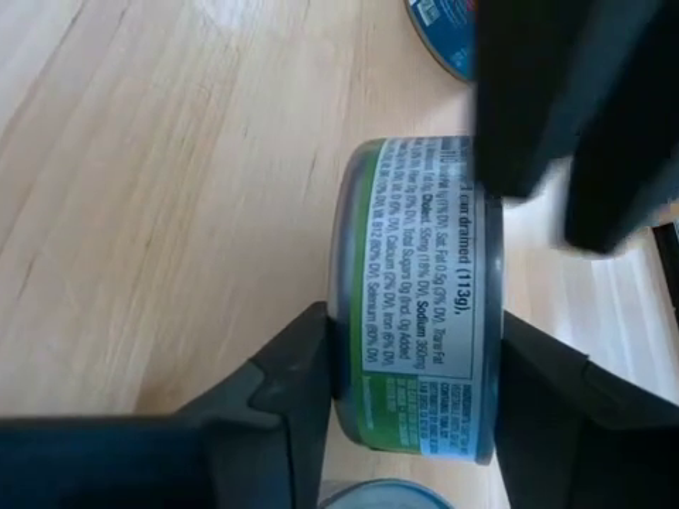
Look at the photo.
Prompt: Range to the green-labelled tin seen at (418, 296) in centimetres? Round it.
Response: 9

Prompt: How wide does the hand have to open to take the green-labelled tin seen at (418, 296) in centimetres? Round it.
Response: 3

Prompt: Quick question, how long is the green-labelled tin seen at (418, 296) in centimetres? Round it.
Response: 7

